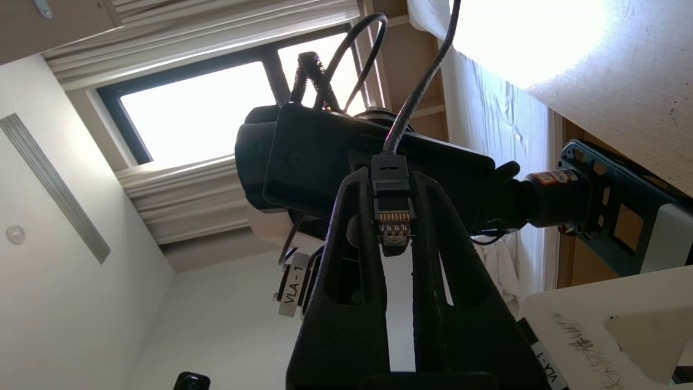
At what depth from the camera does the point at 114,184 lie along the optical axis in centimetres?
284.7

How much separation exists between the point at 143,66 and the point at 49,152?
0.747 m

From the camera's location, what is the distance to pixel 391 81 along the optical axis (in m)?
2.551

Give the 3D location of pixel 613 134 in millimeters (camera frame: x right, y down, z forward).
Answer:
(346, -79, 499)

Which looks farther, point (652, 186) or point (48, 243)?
point (48, 243)

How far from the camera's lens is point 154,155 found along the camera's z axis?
119.74 inches

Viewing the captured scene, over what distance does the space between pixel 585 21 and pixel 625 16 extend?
0.078 m

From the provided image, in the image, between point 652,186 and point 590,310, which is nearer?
point 590,310

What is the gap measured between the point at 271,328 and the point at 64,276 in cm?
127.1

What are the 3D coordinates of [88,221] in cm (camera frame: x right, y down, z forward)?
(-161.1, 16.5, 249.0)

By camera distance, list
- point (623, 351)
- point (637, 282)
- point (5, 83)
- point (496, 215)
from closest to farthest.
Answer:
point (623, 351)
point (637, 282)
point (496, 215)
point (5, 83)

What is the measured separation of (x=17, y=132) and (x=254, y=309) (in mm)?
1792

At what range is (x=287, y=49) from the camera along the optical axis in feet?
8.966

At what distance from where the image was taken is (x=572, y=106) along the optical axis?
23.15 inches

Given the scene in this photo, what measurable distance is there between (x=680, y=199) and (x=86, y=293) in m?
2.798

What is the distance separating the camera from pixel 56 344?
2106 millimetres

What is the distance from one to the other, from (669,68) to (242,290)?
3.104m

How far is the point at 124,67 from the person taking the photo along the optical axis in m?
2.512

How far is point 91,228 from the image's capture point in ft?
8.232

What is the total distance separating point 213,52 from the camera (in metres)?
2.508

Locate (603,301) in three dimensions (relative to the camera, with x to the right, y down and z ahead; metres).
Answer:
(0.211, 0.088, 0.316)

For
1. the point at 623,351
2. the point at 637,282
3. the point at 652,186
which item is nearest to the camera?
the point at 623,351

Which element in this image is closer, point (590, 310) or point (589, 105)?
point (590, 310)
